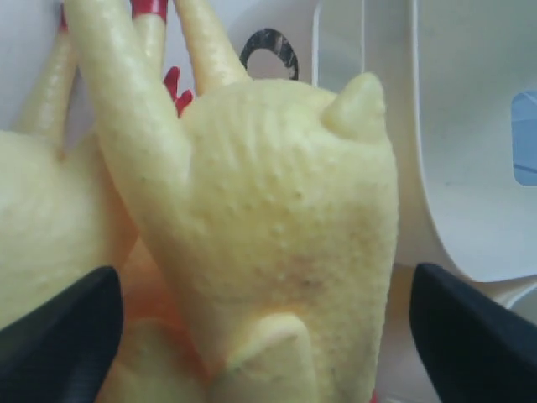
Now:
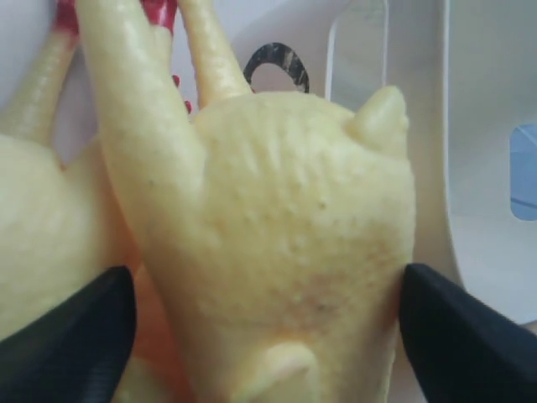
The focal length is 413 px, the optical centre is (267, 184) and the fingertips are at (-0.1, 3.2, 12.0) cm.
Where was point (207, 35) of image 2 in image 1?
[200, 20]
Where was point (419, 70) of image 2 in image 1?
[394, 49]
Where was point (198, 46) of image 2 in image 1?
[191, 32]
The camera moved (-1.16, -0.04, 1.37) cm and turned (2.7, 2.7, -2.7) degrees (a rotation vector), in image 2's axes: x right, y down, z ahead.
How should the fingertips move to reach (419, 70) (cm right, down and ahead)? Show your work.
In image 1: (394, 49)
Lens distortion: small
Without the rotation = (394, 49) rotated by (-2.7, -2.7, 2.7) degrees = (377, 77)
Parallax in x = 377 - 419 = -42 px
Pixels from centre = 377 - 267 = 110 px
Depth = (focal length · move right - pixels from centre · move ahead) / parallax = (413 · (-1.16) - 110 · 1.37) / (-42) = (-479.08 - 150.7) / (-42) = -629.78 / (-42) = 15.0 cm
Right of the camera = (x - centre x) · depth / focal length = (419 - 267) · 15.0 / 413 = 5.5 cm
Down from the camera = (y - centre y) · depth / focal length = (70 - 184) · 15.0 / 413 = -4.1 cm
From the fingertips = (right, down, depth) - fingertips = (5.5, -4.1, 15.0) - (-0.1, 3.2, 12.0) = (5.6, -7.3, 3.0) cm
Between the fingers? no
